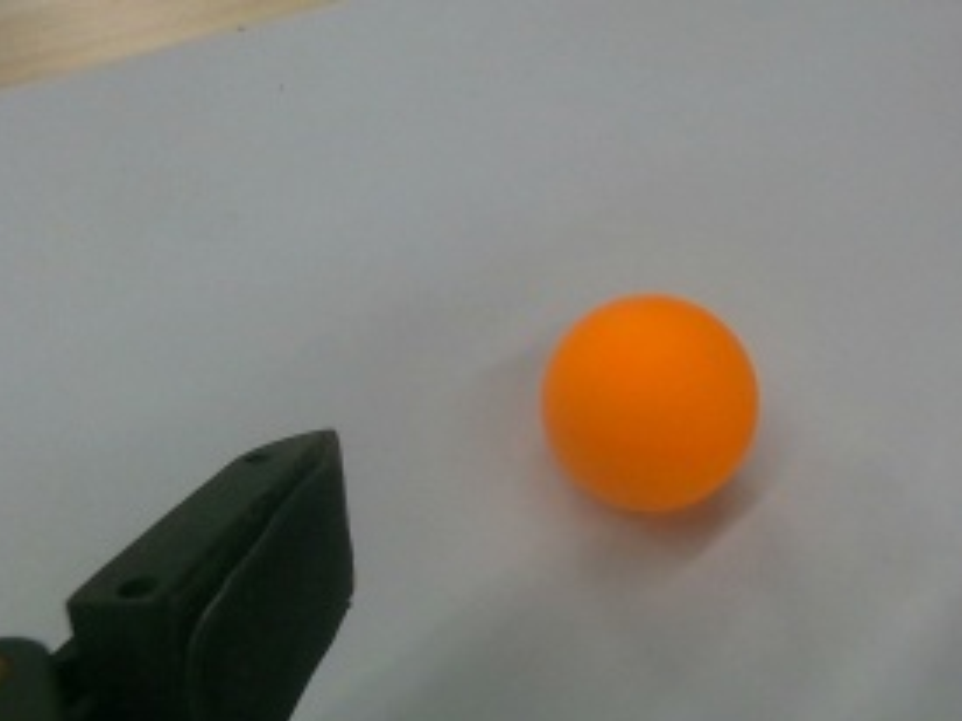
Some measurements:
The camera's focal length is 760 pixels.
**Question:** width of the orange ball at (652,379) in cm? No need to be exact.
**Answer:** About 4 cm.

**Question:** depth of the orange ball at (652,379)
Report lengths in cm. No need to be exact.
**Answer:** Depth: 13 cm.

